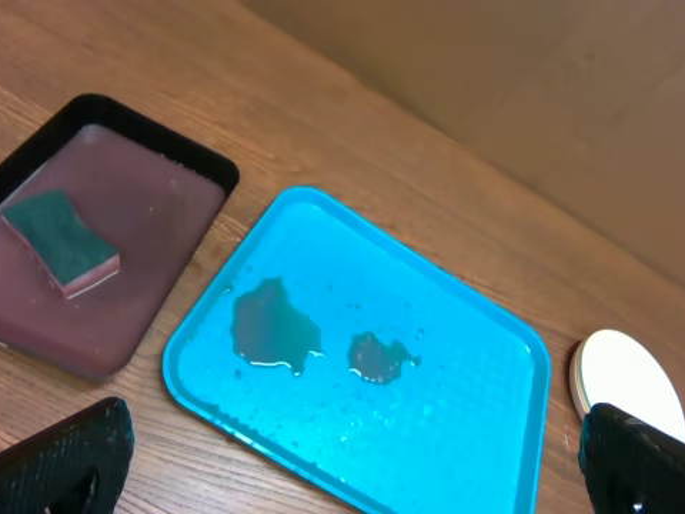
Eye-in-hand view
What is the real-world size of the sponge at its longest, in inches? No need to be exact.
It's 4 inches long.
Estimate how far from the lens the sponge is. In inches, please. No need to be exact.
Around 16 inches.
